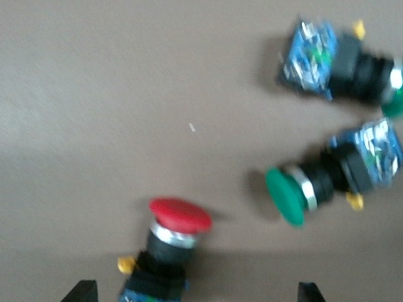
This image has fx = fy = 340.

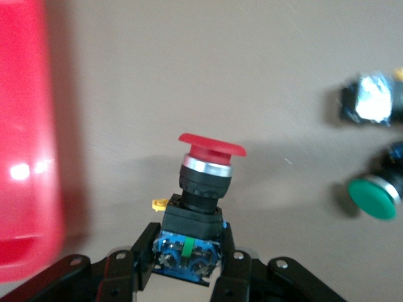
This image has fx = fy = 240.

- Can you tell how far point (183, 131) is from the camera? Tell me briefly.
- The depth is 21.5 cm.
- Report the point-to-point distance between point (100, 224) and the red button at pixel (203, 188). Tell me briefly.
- 13.2 cm or so.
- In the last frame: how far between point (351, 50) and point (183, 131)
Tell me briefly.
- Roughly 16.9 cm in a straight line.
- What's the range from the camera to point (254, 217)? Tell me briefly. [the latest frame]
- It's about 21.4 cm away.
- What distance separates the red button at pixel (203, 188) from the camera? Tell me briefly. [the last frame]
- 12.3 cm.
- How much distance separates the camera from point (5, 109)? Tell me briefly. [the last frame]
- Maybe 20.9 cm.
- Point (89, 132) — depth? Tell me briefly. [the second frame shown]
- It's about 21.2 cm away.
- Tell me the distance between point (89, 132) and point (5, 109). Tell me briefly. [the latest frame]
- Best guess: 7.4 cm.
